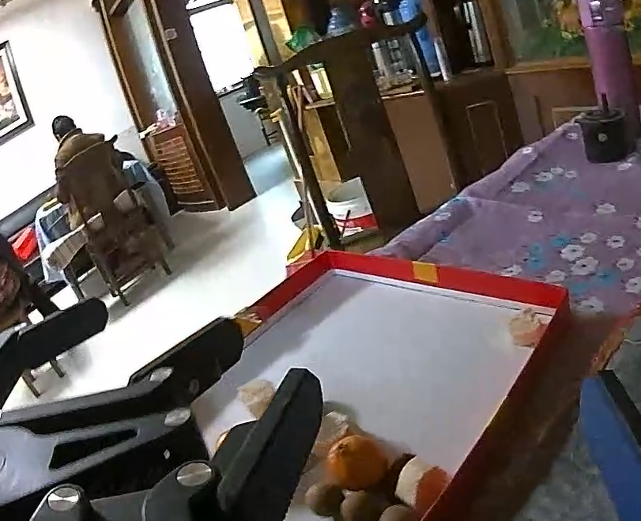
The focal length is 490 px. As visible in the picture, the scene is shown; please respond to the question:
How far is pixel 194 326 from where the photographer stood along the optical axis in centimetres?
244.0

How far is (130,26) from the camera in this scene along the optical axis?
4451mm

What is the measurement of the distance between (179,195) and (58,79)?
6.299ft

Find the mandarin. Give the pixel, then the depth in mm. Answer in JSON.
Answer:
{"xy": [356, 457], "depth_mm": 261}

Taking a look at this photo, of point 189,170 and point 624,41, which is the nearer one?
point 624,41

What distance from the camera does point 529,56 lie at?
1.431 metres

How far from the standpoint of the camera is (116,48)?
4.481m

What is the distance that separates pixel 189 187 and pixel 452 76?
131.45 inches

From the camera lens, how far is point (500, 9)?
1.408 metres

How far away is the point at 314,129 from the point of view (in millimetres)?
2377

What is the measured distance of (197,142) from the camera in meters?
4.004

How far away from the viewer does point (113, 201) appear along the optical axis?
10.095 feet

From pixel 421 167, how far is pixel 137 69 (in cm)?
412.1

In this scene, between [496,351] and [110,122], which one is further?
[110,122]

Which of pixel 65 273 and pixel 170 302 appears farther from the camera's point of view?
pixel 65 273

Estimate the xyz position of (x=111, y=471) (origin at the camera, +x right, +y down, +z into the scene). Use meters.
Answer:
(-0.056, 0.052, 0.108)

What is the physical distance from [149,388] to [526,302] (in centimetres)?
30.9

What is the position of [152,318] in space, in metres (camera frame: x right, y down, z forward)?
(-1.006, 0.333, 2.750)
